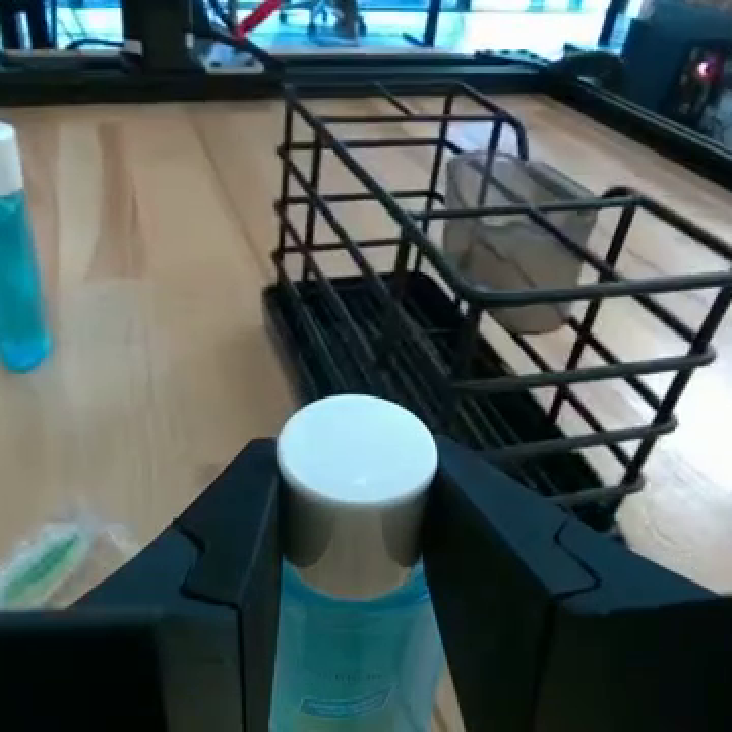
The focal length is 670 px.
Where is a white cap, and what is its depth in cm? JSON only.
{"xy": [356, 446], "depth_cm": 9.5}
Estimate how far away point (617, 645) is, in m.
0.052
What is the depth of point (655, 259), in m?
0.373
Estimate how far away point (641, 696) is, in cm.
4.9
